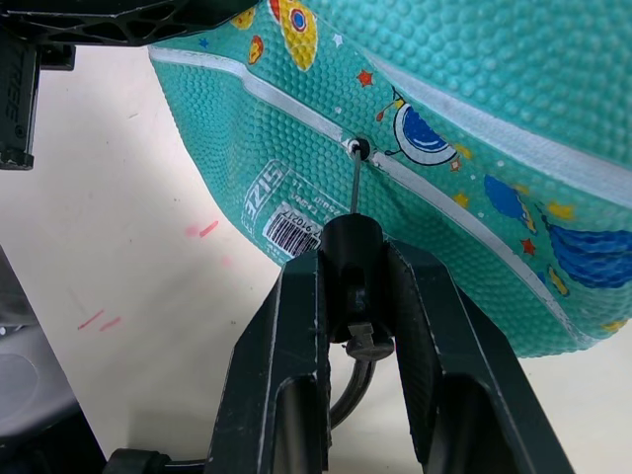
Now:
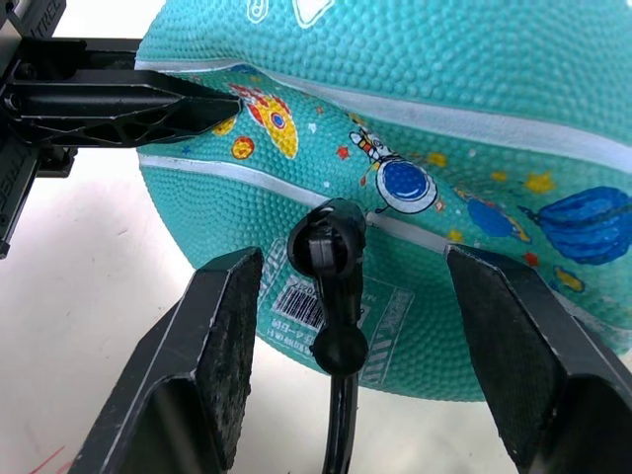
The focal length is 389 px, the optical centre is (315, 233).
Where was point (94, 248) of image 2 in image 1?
[106, 130]
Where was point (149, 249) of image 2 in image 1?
[161, 136]
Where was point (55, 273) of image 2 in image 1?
[71, 153]
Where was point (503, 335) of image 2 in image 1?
on the gripper
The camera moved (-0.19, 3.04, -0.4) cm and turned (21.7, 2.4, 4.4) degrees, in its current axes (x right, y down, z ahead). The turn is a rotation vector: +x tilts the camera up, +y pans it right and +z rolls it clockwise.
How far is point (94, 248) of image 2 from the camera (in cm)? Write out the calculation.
Match in image 1: (106, 130)
Lens distortion: small
Without the rotation = (106, 130) rotated by (-21.7, -2.4, -4.4) degrees = (87, 296)
Parallax in y = 296 - 248 = 48 px
Pixels from centre = 296 - 233 = 63 px
Depth = (focal length × move down - pixels from centre × move ahead) / parallax = (389 × 3.04 - 63 × (-0.4)) / 48 = (1182.56 - (-25.2)) / 48 = 1207.76 / 48 = 25.2 cm
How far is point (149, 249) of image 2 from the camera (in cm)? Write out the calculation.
Match in image 1: (161, 136)
Lens distortion: small
Without the rotation = (161, 136) rotated by (-21.7, -2.4, -4.4) degrees = (143, 298)
Parallax in y = 298 - 249 = 49 px
Pixels from centre = 298 - 233 = 65 px
Depth = (focal length × move down - pixels from centre × move ahead) / parallax = (389 × 3.04 - 65 × (-0.4)) / 49 = (1182.56 - (-26)) / 49 = 1208.56 / 49 = 24.7 cm
